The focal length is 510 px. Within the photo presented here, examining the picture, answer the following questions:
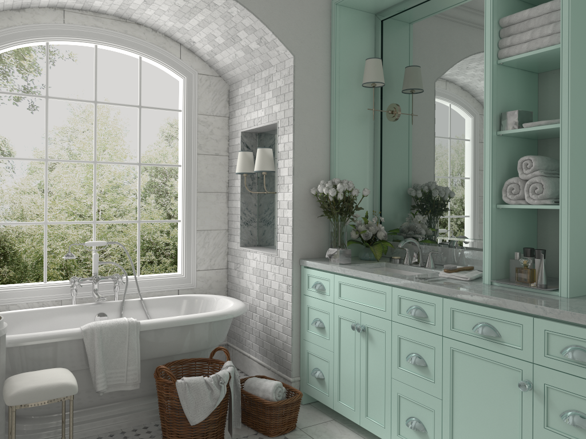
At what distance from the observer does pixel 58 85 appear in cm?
887

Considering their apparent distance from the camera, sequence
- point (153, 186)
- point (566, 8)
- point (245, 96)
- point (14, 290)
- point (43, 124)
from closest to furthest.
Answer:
point (566, 8)
point (14, 290)
point (245, 96)
point (43, 124)
point (153, 186)

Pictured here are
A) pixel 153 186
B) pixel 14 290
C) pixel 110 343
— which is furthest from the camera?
pixel 153 186

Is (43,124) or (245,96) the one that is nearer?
(245,96)

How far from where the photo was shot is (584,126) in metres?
2.54

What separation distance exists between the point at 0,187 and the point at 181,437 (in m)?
6.74

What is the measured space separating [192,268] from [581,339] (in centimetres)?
345

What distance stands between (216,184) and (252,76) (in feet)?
3.60

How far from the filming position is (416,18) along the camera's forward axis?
396cm

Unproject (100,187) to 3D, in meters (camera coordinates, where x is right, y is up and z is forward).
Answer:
(-3.51, 0.20, 9.24)

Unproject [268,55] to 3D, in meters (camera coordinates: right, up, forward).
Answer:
(-0.21, 1.18, 4.19)

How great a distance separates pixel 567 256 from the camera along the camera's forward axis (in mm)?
2483

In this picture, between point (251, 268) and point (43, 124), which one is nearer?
point (251, 268)

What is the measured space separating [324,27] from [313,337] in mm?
2480

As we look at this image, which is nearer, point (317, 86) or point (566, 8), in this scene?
point (566, 8)

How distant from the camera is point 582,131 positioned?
253 centimetres

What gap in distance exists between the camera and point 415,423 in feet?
9.59

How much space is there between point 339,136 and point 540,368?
2.38 meters

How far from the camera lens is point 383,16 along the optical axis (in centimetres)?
426

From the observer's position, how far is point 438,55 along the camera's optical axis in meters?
3.76

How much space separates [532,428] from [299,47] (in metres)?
3.01

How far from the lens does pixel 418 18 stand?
12.9 feet

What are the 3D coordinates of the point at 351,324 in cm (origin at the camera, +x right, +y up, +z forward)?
(39, -85, 339)
